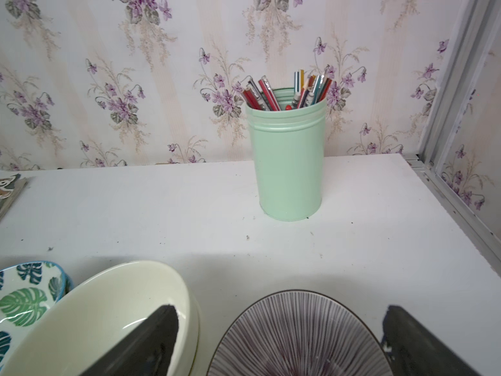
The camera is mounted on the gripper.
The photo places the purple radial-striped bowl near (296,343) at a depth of 17.4 cm.
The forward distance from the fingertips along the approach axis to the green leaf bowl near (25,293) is 9.1 cm.
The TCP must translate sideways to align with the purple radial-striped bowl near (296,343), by 1.6 cm to the right.
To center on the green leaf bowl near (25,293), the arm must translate left.
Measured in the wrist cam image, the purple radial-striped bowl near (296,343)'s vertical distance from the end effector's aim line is 9.1 cm down.
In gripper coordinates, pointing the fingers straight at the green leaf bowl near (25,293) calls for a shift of 25.8 cm to the left and 9.7 cm down.
